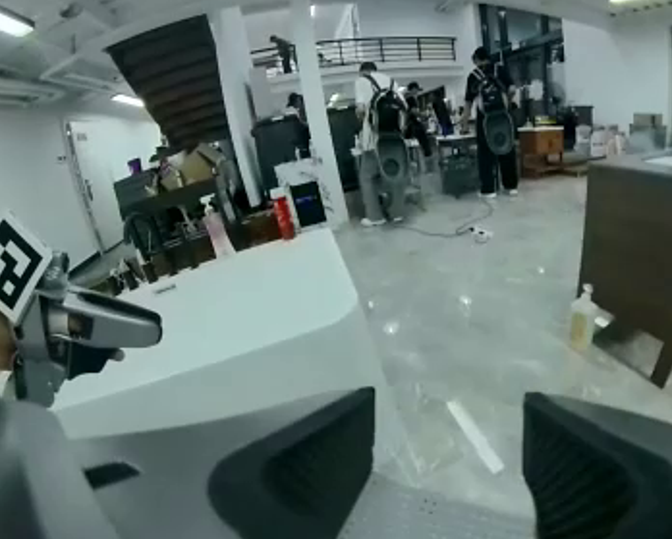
<question>The spot at 572,315 from the dark cabinet seen at 661,236, distance? Measure in m. Digits only.</question>
<answer>0.47</answer>
<question>What is the distance between the camera and the spot at 483,205? Measure in m. Digits only.</question>
<answer>2.80</answer>
<question>What's the z-distance of the spot at 333,211 from the camera? Measure in m. Digits only.</question>
<answer>2.95</answer>
<question>What's the camera depth reading for the dark cabinet seen at 661,236? Measure in m. Digits only.</question>
<answer>0.46</answer>
<question>Is the spot at 572,315 more distant from the camera than 2 metres? Return a boolean.</question>
<answer>false</answer>
<question>Depth reading at the spot at 402,466? Measure in m. Digits only.</question>
<answer>0.81</answer>
